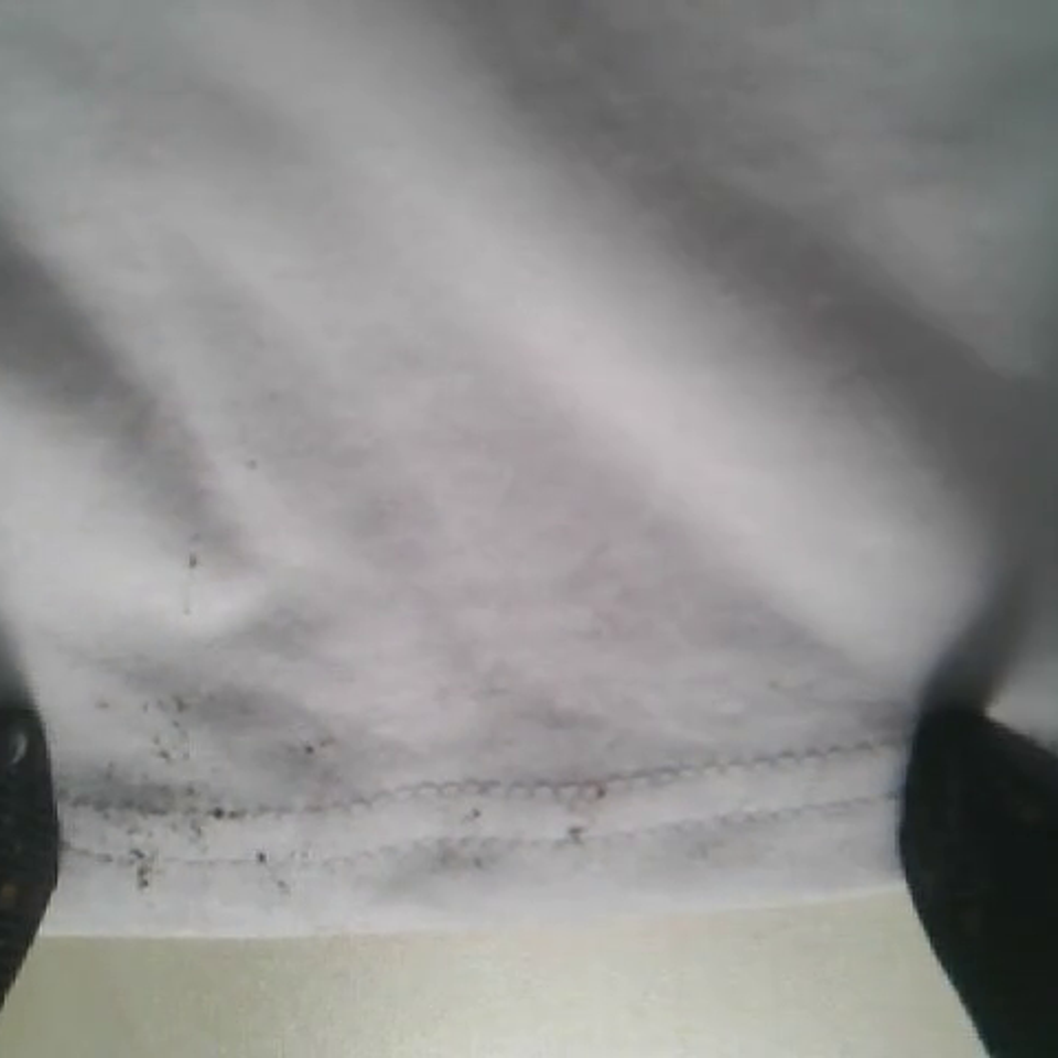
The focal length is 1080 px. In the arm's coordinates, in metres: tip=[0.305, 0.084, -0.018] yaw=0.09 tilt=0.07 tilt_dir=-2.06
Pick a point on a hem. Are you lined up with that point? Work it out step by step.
Hem: pixel (483, 805)
Going straight down, the gripper lands at: (493, 774)
Offset right in the image ≈ 0.000 m
Offset up in the image ≈ -0.004 m
Image right, in the arm's axes = (cos(yaw), sin(yaw)) = (cos(0.09), sin(0.09)) = (0.996, 0.090)
Image up, in the arm's axes = (-sin(yaw), cos(yaw)) = (-0.090, 0.996)
Move = offset right · image right + offset up · image up = 0.000 · (0.996, 0.090) + (-0.004) · (-0.090, 0.996) = (0.000, -0.004) m
Goal = tip + move = (0.305, 0.084) + (0.000, -0.004) = (0.305, 0.080) m
Length of the move = √(0.000² + (-0.004)²) = 0.004 m
Lined up (within 0.02 m)? 0.004 < 0.02, so yes
